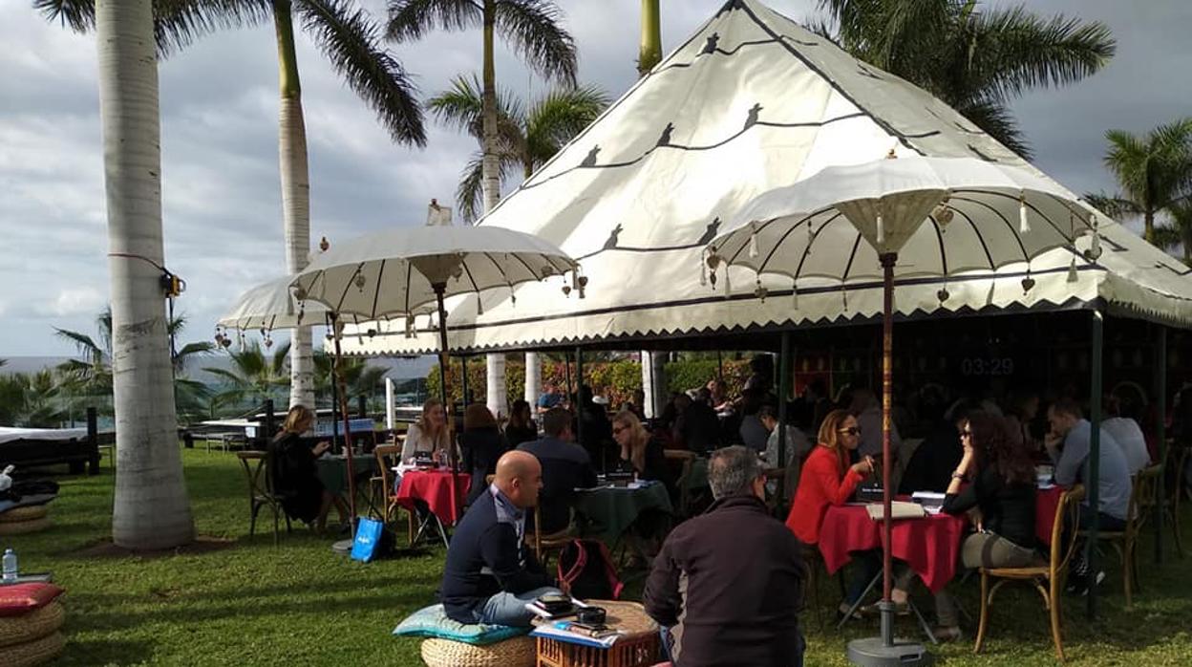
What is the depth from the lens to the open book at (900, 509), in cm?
575.4
